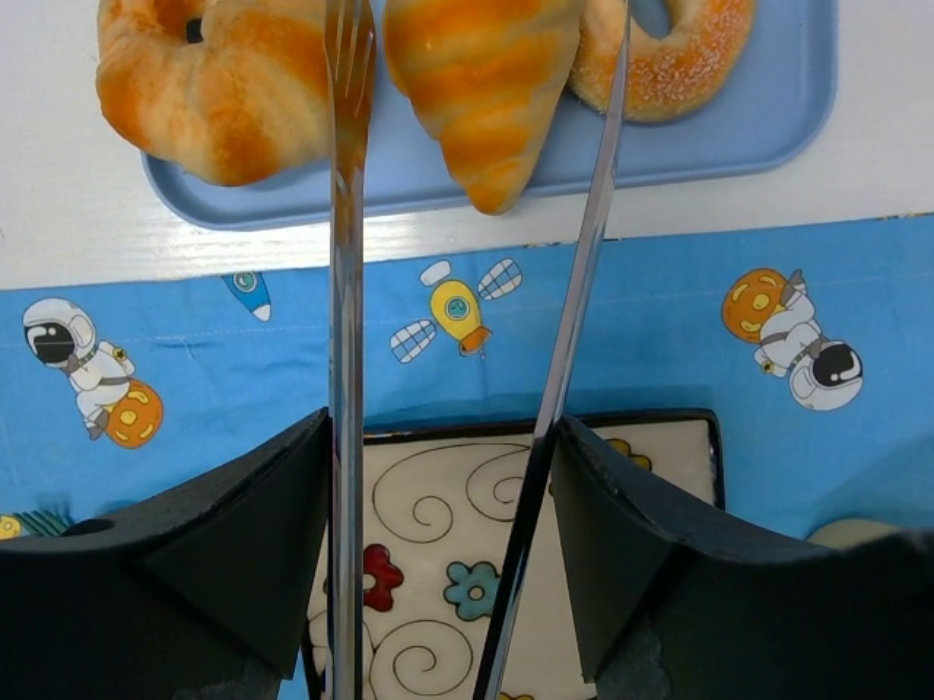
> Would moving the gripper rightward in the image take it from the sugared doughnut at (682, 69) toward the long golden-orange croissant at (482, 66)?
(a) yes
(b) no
b
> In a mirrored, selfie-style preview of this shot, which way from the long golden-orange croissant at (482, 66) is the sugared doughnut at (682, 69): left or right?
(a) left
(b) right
a
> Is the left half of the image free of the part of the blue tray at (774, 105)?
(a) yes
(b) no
a
